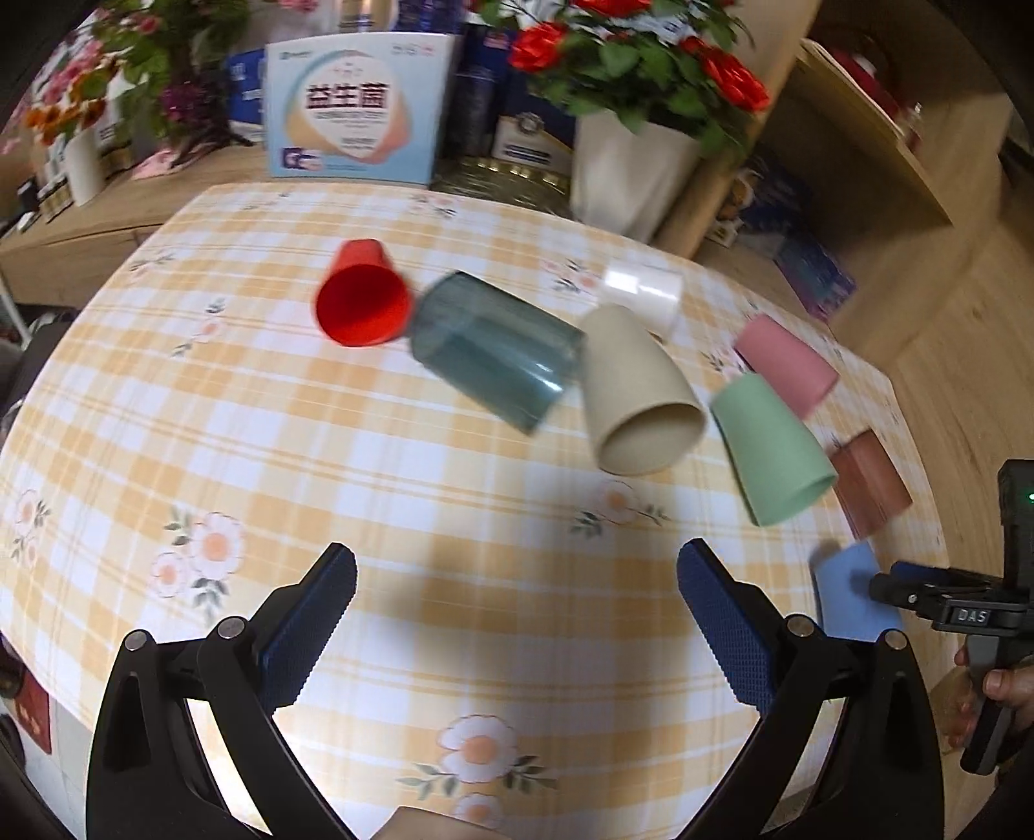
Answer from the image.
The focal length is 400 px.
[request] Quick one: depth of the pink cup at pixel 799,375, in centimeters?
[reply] Roughly 30.2 centimeters.
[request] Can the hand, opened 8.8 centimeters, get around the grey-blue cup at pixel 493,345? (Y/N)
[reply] Y.
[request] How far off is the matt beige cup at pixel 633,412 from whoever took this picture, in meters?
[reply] Roughly 0.202 meters.
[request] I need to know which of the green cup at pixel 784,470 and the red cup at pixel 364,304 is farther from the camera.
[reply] The red cup.
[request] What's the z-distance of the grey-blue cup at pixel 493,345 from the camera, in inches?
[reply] Roughly 8.4 inches.
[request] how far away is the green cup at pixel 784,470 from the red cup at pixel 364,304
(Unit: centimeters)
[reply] Roughly 31.7 centimeters.
